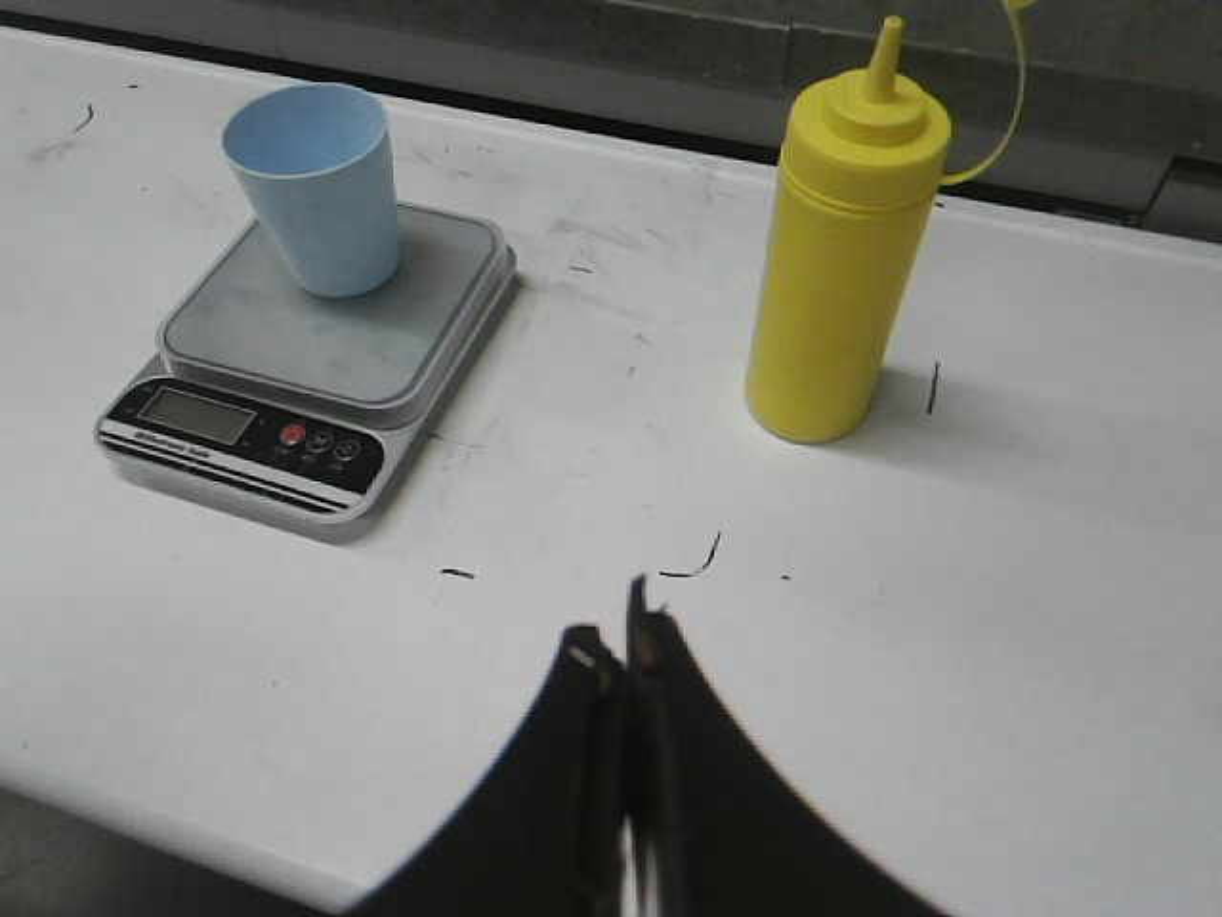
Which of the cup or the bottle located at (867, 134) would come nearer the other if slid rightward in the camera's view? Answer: The cup.
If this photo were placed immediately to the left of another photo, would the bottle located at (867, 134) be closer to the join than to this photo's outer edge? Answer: Yes.
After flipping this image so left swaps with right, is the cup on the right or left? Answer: Right.
